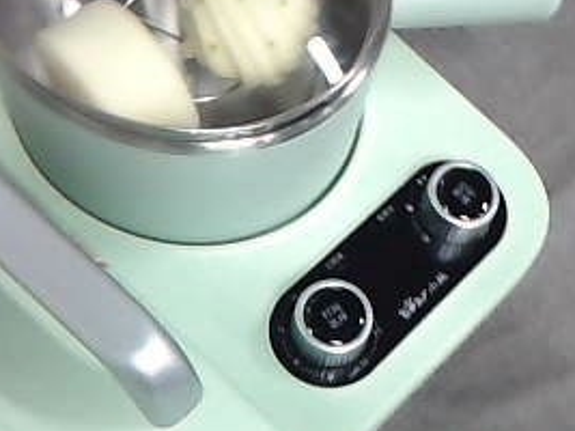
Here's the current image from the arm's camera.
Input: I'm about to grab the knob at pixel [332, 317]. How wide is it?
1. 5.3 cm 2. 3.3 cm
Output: 2. 3.3 cm
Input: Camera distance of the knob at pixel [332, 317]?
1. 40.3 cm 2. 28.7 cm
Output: 1. 40.3 cm
